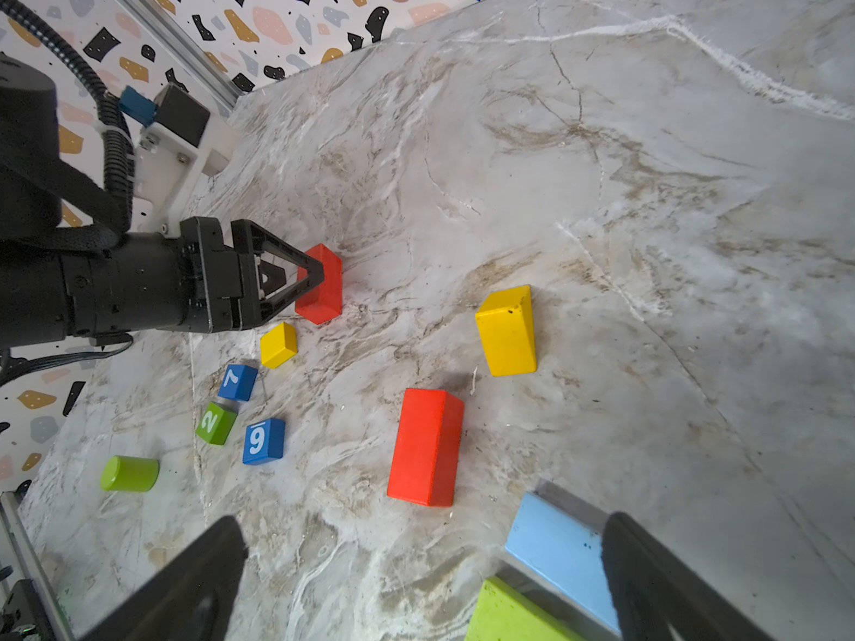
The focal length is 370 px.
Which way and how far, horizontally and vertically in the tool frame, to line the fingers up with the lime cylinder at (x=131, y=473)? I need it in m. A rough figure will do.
0.28 m to the left; 0.19 m down
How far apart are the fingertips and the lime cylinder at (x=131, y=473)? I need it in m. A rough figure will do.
approx. 0.40 m
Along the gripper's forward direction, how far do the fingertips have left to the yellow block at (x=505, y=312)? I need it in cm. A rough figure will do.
approx. 14 cm
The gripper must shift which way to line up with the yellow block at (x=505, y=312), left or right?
right
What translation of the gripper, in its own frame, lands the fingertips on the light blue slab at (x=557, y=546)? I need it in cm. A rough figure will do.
7 cm to the right; 8 cm down; 5 cm forward
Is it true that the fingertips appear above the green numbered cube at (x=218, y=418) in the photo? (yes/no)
no
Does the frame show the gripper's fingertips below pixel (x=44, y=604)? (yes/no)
no
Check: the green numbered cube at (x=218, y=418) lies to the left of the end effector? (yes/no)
yes
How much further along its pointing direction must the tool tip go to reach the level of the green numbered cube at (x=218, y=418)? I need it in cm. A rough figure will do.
approx. 21 cm
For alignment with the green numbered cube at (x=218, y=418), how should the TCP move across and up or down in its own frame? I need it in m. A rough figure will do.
0.19 m to the left; 0.14 m down
